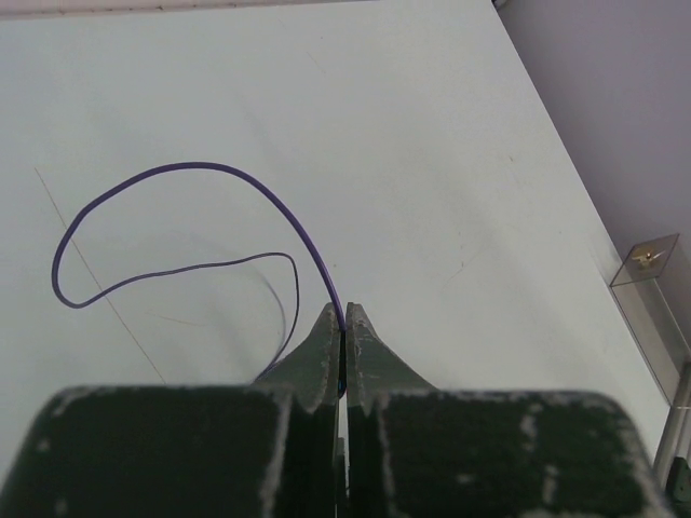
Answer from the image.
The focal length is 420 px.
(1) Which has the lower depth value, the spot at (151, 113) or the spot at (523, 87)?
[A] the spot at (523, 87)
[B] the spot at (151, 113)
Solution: B
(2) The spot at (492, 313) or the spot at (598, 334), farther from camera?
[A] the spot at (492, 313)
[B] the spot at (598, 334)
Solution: B
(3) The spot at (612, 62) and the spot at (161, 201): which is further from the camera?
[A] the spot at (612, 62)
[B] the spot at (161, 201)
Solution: A
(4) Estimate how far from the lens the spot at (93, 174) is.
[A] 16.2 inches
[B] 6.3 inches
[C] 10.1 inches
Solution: C
